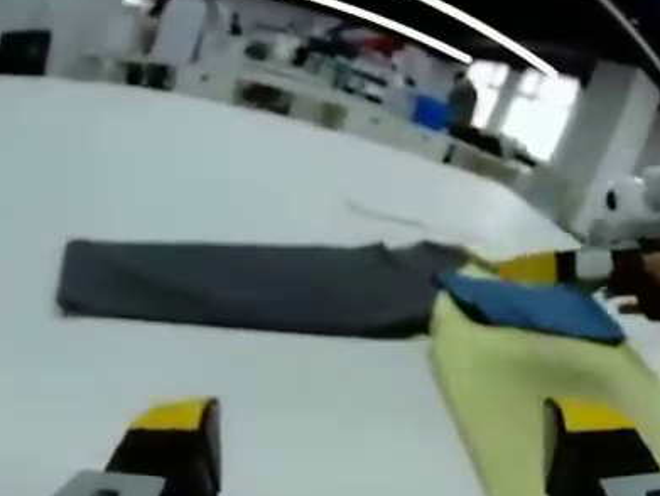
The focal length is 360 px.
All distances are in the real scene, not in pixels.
How far do you reckon the spot at (x=225, y=353) is from the spot at (x=449, y=240)? Answer in a sentence.
A straight line from the spot at (x=225, y=353) to the spot at (x=449, y=240) would be 0.391 m long.
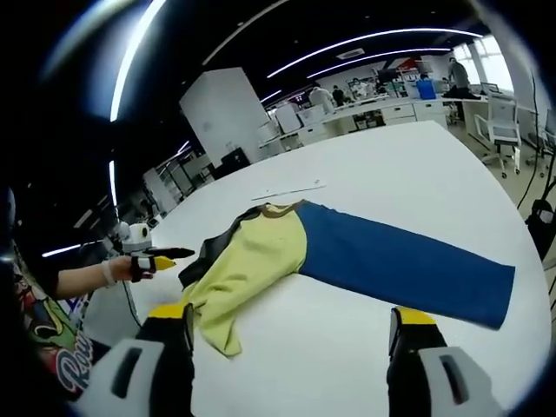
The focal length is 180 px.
How far do you reckon the spot at (x=278, y=205) is from the spot at (x=234, y=90)? Answer in a sentence.
A straight line from the spot at (x=278, y=205) to the spot at (x=234, y=90) would be 3.166 m long.
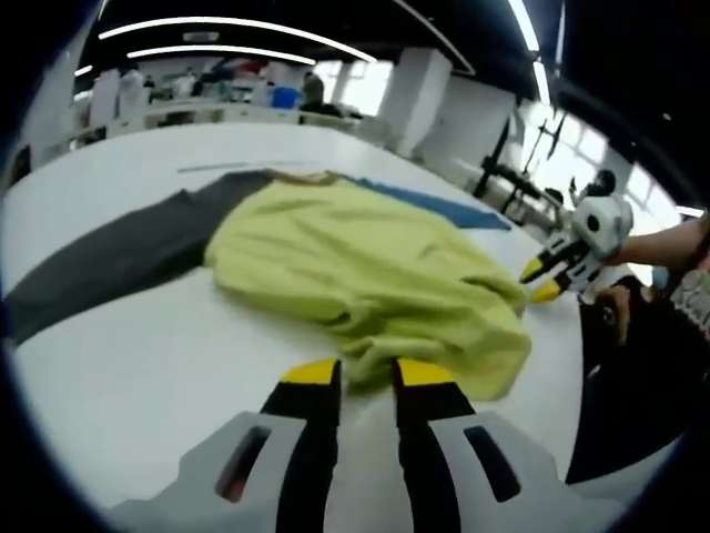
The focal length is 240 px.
How far do you reckon the spot at (x=430, y=63) is from the spot at (x=212, y=345)? Answer in a sentence.
A straight line from the spot at (x=430, y=63) to the spot at (x=212, y=345) would be 4.472 m long.
